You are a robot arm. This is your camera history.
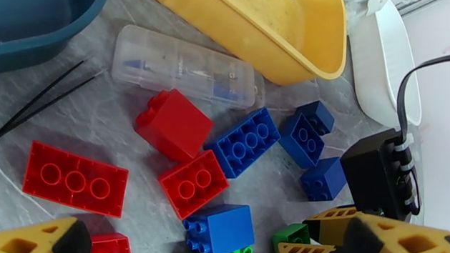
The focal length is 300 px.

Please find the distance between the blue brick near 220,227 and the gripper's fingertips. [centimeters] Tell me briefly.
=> Approximately 11.3 cm.
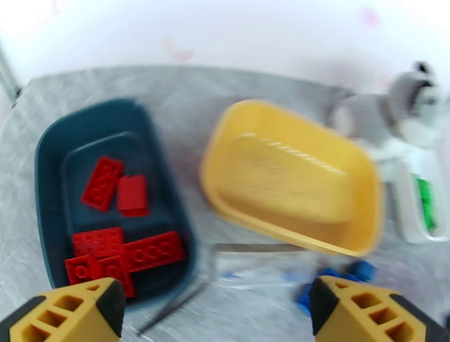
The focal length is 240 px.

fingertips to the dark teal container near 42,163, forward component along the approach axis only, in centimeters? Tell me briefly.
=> Looks like 15.4 cm.
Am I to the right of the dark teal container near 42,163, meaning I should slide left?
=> yes
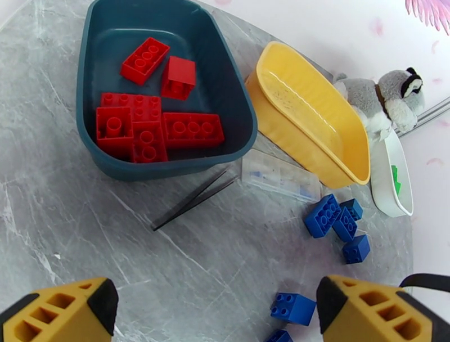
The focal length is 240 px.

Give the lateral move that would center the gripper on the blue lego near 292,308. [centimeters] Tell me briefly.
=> About 7.7 cm to the right, I think.
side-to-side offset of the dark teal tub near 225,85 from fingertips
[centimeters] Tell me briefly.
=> 0.7 cm to the right or so.
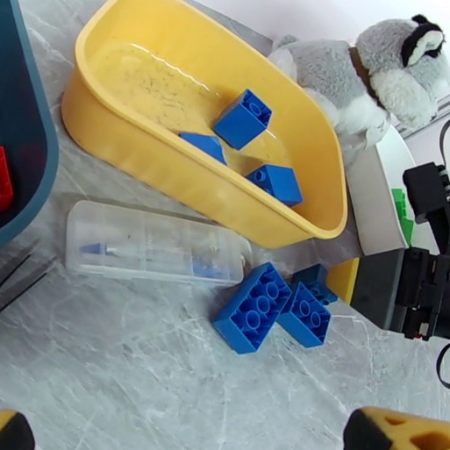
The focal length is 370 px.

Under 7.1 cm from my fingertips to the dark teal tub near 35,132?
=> no
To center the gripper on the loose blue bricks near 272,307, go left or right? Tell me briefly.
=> Hmm, right.
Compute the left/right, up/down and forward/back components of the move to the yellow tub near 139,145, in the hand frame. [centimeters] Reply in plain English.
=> 3.2 cm to the left, 4.4 cm up and 15.9 cm forward, relative to the hand.
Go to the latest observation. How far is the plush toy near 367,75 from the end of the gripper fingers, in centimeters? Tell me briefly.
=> My estimate: 35.5 cm.
